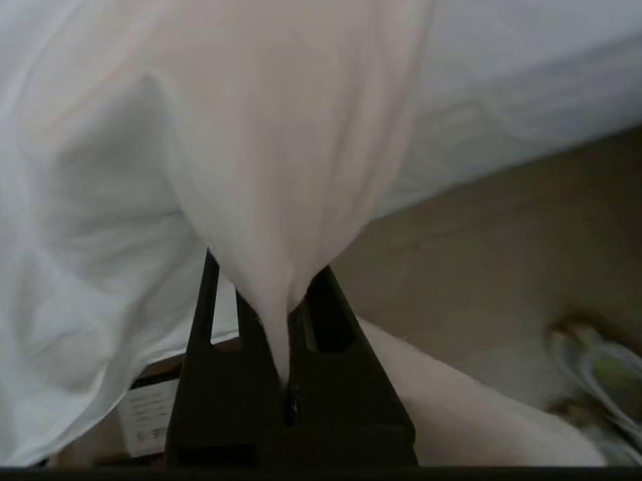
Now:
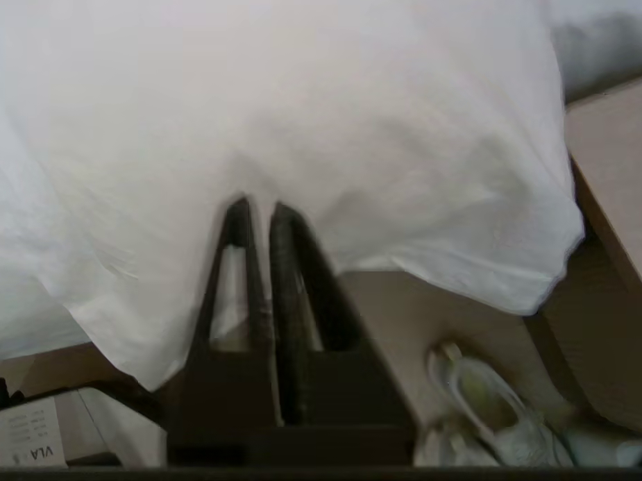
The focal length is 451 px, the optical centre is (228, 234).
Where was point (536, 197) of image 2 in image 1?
out of view
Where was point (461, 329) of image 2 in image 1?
[593, 307]
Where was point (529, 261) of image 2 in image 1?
out of view
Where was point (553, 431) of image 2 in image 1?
out of view
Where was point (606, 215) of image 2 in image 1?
out of view
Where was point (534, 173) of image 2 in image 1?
out of view
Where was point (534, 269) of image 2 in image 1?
out of view
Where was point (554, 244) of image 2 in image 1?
out of view
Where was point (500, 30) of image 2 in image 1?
out of view
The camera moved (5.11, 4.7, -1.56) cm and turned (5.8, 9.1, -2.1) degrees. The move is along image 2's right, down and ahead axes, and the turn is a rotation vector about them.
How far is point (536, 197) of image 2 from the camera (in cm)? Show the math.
Match in image 1: out of view, so can't triangulate
Depth by eye ~ 28.7 cm
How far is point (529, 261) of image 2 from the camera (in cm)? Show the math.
Match in image 1: out of view, so can't triangulate
Depth by eye ~ 33.1 cm
